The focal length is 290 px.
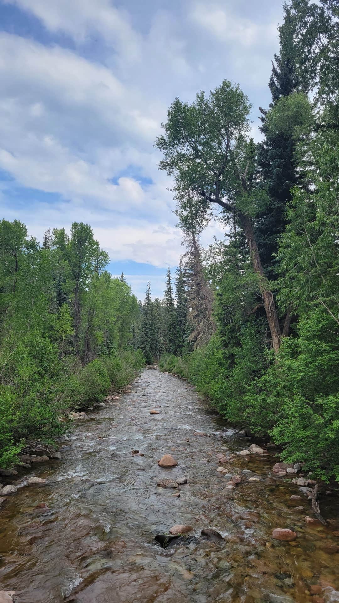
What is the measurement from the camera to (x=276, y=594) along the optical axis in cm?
334

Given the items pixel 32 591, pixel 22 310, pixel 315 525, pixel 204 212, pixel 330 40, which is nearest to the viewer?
pixel 32 591

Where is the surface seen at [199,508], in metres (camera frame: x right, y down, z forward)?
(0.54, 3.77, 5.32)

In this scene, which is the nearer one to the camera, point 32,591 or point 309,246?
point 32,591

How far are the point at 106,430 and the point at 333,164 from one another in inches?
418

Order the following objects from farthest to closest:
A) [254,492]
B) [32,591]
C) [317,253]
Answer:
1. [317,253]
2. [254,492]
3. [32,591]

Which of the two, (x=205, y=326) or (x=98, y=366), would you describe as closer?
(x=98, y=366)

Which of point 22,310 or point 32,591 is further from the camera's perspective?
point 22,310

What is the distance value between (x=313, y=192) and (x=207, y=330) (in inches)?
669

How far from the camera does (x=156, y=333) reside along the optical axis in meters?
56.3

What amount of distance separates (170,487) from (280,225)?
1116 centimetres

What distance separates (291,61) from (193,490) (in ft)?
53.7

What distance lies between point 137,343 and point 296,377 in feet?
153

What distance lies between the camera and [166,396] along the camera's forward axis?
19.2 meters

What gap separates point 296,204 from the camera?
970 centimetres

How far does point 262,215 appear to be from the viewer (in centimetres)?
1415

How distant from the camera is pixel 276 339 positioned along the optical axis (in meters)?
11.5

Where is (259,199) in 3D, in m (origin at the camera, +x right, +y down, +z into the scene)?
(3.93, -4.43, 12.78)

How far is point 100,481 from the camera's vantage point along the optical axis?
640 centimetres

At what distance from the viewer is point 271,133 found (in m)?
13.4

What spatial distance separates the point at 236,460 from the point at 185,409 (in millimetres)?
7266

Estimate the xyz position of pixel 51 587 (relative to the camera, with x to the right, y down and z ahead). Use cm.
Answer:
(-137, 330, 338)

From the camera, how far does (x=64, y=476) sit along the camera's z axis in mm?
6531
